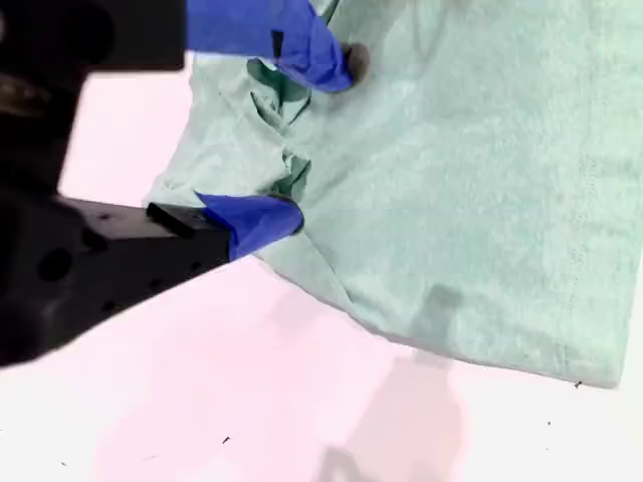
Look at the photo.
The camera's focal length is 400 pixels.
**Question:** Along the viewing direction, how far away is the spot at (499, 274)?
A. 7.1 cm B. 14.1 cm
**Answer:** B.

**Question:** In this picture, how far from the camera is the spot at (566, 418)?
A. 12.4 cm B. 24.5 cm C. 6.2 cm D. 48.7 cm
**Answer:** A.

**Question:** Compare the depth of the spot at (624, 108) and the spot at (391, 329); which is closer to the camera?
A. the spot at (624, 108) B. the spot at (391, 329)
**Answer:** A.

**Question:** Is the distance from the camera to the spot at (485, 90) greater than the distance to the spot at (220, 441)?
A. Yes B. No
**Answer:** B.

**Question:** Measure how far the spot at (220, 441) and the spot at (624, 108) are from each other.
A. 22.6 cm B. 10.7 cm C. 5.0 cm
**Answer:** A.

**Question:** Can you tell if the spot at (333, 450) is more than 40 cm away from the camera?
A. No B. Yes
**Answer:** A.

